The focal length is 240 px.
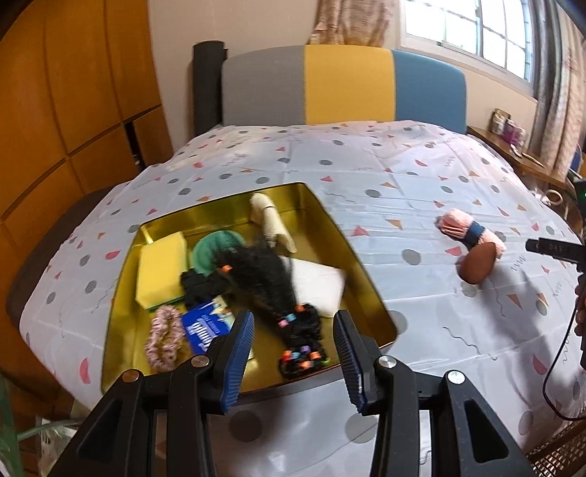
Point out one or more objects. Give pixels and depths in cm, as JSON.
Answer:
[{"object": "towel", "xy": [470, 232], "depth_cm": 30.9}, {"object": "gold tin box", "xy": [363, 277], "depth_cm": 22.5}, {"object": "blue packet", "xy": [206, 324], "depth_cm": 21.6}, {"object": "yellow sponge", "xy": [161, 271], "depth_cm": 26.8}, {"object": "cream sock", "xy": [271, 221], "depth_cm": 30.0}, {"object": "pink scrunchie", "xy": [165, 338], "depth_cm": 22.3}]

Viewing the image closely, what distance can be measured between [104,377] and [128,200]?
19.37 inches

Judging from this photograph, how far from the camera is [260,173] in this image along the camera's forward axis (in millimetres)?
512

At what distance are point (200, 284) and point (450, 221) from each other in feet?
1.239

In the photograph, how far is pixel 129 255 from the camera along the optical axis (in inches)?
10.76

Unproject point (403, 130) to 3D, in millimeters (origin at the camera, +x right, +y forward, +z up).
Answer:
(391, 730, 389)

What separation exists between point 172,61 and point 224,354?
155.5 centimetres

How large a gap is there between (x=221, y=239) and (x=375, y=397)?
0.864ft

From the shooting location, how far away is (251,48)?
0.929m

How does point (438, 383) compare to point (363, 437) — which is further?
point (363, 437)

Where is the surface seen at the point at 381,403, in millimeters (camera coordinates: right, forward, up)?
(29, 60, -52)

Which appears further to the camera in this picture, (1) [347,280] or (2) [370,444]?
(1) [347,280]

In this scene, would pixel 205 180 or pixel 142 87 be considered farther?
pixel 142 87

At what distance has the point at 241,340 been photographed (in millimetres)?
90

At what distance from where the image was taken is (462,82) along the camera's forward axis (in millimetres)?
709

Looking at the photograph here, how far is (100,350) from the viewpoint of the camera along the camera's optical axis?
0.208m

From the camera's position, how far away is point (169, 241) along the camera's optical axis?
11.93 inches

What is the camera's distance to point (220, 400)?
0.060 m
